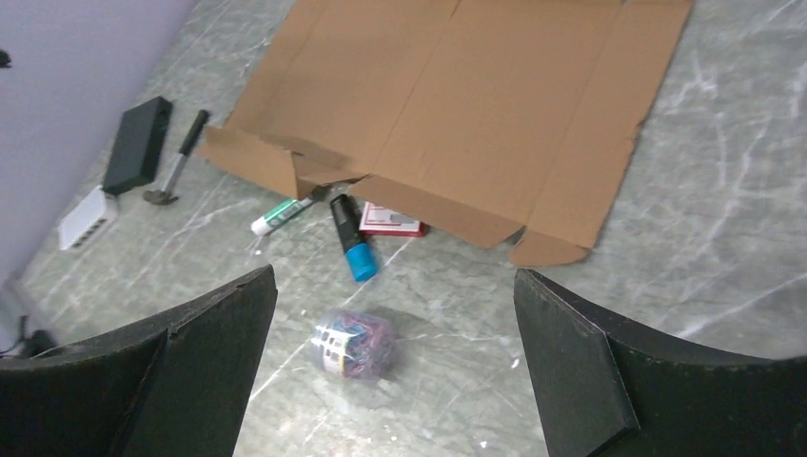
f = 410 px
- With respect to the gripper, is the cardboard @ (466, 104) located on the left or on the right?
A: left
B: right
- B
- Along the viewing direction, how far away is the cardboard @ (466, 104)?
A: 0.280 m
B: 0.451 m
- B
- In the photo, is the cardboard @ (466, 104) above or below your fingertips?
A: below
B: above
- B
